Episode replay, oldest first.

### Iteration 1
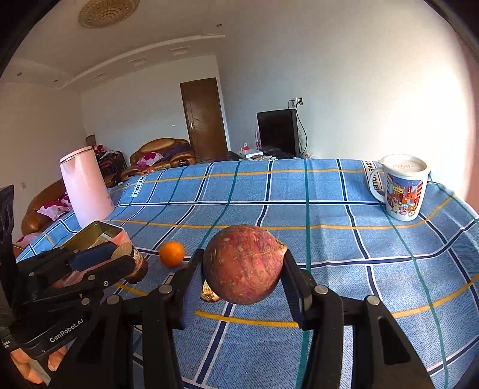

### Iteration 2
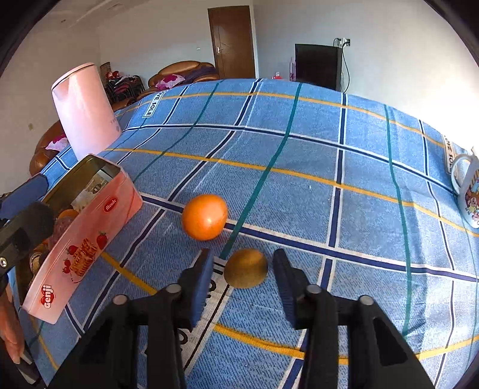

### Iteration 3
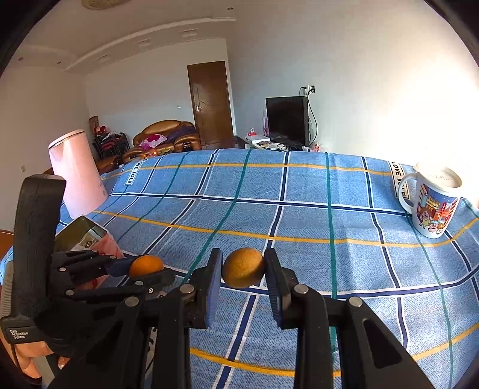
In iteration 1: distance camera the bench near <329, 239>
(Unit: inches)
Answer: 9 in.
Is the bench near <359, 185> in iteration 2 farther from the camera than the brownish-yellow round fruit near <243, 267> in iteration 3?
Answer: Yes.
